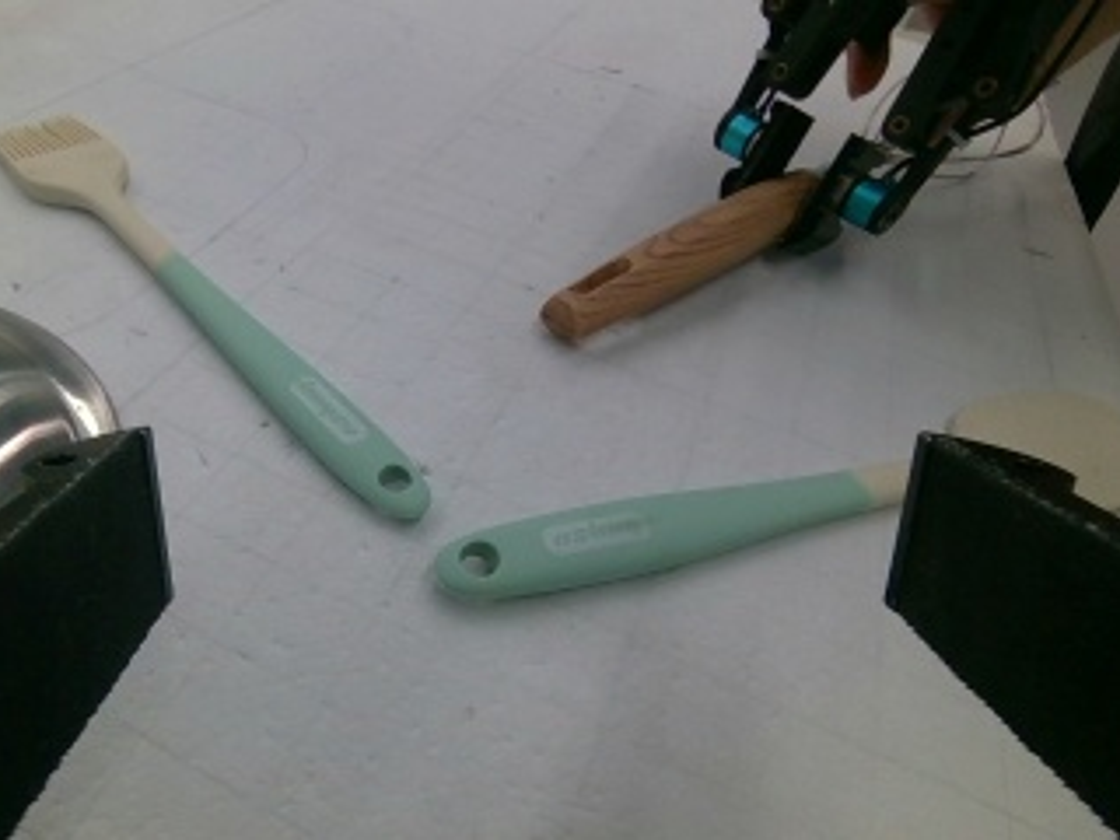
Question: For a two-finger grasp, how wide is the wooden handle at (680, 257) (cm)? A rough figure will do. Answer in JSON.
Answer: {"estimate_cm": 2}

